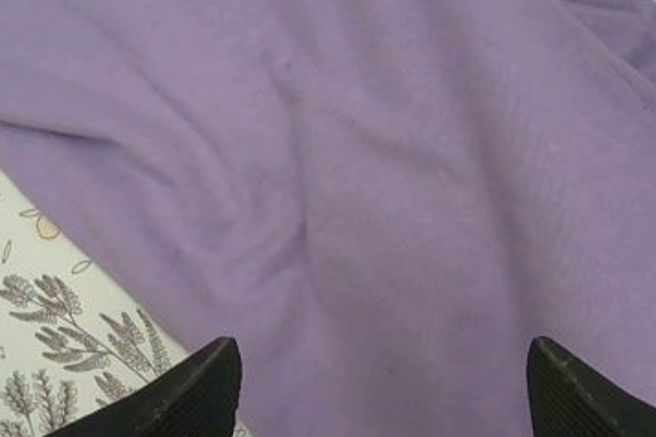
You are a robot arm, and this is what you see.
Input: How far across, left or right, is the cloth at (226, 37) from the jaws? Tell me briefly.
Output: For the cloth: 5.3 cm left.
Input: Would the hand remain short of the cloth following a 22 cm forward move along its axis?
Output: No
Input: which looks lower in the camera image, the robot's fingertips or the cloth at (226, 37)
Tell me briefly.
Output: In the camera image, the robot's fingertips appear lower than the cloth at (226, 37).
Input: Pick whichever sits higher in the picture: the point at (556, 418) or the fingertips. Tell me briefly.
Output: The fingertips are higher in the picture.
